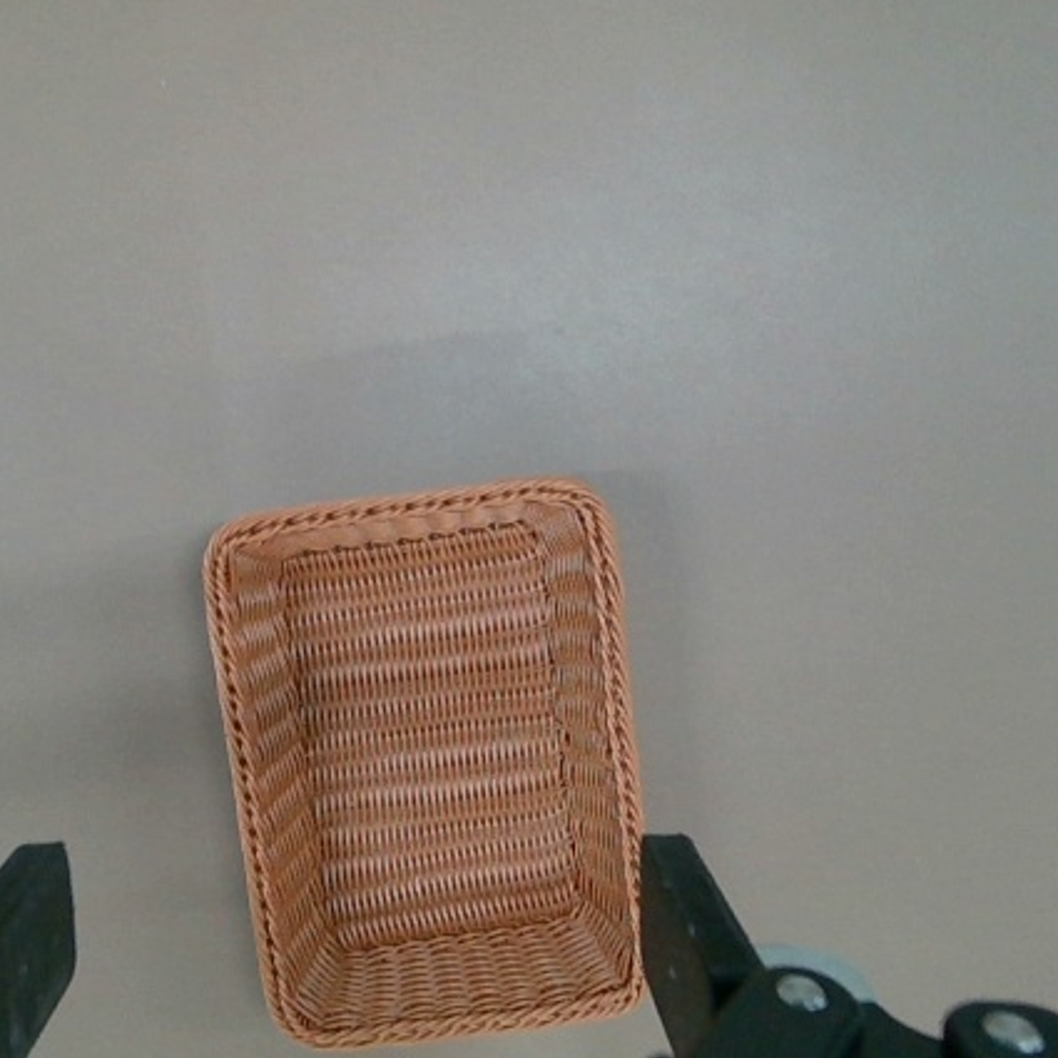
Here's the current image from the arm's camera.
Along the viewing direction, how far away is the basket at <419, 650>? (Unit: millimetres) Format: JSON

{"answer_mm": 634}

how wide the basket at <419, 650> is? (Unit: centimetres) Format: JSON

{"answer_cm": 24.5}

